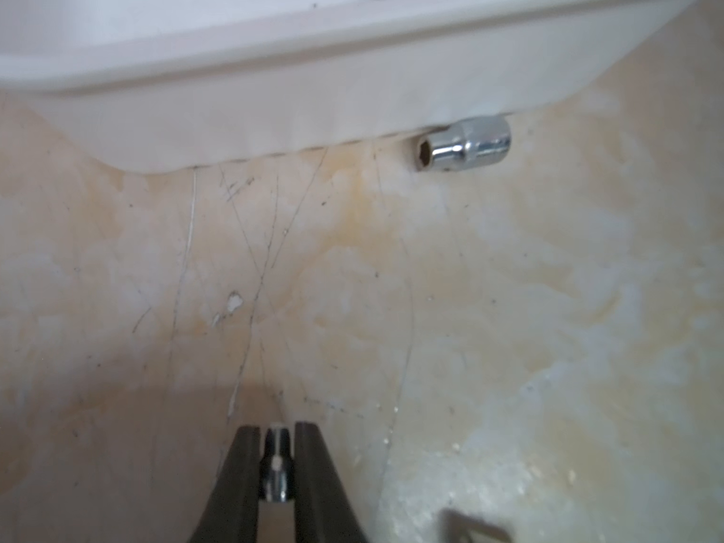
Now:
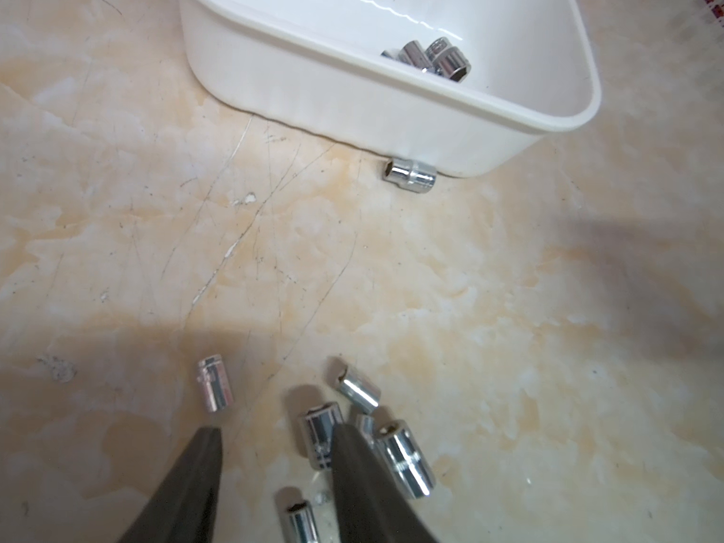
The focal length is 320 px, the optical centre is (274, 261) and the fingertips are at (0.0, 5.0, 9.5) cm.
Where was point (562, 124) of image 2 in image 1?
out of view
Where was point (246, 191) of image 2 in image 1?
[225, 293]
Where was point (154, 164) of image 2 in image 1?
[88, 316]
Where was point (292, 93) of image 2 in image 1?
[225, 126]
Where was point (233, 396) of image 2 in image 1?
out of view
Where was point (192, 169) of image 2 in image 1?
[141, 297]
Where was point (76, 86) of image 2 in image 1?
out of view
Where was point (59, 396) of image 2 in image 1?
out of view
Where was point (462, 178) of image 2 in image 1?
[549, 105]
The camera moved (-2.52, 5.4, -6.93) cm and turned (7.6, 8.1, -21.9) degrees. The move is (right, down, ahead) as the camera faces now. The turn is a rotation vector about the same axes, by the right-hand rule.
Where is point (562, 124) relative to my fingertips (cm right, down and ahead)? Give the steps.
Match in image 1: out of view, so can't triangulate
Depth: about 15.9 cm
Right of the camera: about 14.4 cm
Down from the camera: about -6.4 cm
From the fingertips = (right, down, depth) - fingertips = (14.4, -6.4, 15.9) - (0.0, 5.0, 9.5) = (14.4, -11.4, 6.4) cm
Between the fingers? no
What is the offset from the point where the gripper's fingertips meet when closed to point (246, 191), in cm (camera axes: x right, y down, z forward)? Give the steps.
Match in image 1: (225, 293)
Lens distortion: small
Without the rotation = (225, 293) rotated by (-7.6, -8.1, 21.9) degrees = (160, 307)
Shift in y = 307 - 191 = 116 px
Pixels from centre = 307 - 261 = 46 px
Depth = (focal length * move down - pixels from centre * move ahead) / shift = (320 * 5.4 - 46 * (-6.93)) / 116 = (1728 - (-318.78)) / 116 = 2046.78 / 116 = 17.6 cm
Right of the camera: about -1.5 cm
Down from the camera: about -3.6 cm
From the fingertips = (right, down, depth) - fingertips = (-1.5, -3.6, 17.6) - (0.0, 5.0, 9.5) = (-1.5, -8.6, 8.1) cm
Between the fingers? no
